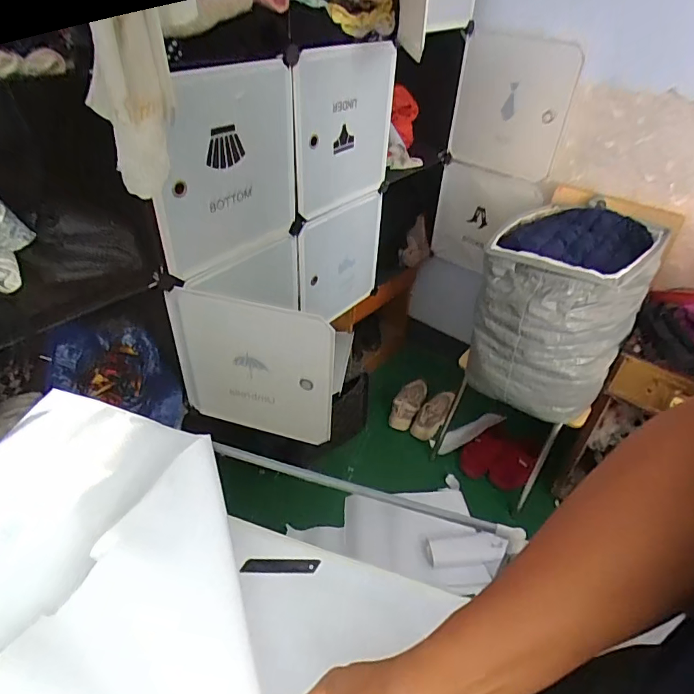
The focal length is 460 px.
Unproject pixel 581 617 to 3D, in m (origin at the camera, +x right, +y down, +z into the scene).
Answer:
(0.154, 0.177, 0.303)

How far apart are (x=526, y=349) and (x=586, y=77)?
76.1 cm

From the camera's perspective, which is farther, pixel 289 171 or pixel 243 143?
pixel 289 171

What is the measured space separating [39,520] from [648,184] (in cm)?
155.8

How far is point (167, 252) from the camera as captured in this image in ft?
2.90

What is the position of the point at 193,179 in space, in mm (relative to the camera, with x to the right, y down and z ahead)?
(-280, -306, 842)

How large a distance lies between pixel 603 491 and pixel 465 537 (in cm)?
124.4

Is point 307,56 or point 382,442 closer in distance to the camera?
point 307,56

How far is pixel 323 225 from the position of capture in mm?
1202

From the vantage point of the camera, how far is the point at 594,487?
12.51 inches

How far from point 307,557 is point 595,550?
1.325ft

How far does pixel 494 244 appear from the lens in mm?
1148

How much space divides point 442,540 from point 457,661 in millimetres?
1214

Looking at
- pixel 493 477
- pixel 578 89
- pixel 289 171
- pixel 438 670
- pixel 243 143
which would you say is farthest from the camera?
pixel 493 477

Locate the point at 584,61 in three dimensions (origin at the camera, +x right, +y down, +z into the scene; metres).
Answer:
(0.635, -0.763, 1.234)

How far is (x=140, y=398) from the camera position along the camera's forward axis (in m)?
1.09

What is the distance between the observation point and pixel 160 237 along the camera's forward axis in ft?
2.79

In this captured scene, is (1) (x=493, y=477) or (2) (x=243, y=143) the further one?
(1) (x=493, y=477)

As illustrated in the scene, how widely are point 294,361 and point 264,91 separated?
51.8 centimetres

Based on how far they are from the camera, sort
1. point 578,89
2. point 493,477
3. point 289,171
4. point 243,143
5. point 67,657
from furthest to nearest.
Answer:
1. point 493,477
2. point 578,89
3. point 289,171
4. point 243,143
5. point 67,657

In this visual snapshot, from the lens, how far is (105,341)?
111.8cm

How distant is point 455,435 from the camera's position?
1.73m

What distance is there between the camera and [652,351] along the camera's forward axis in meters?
1.15
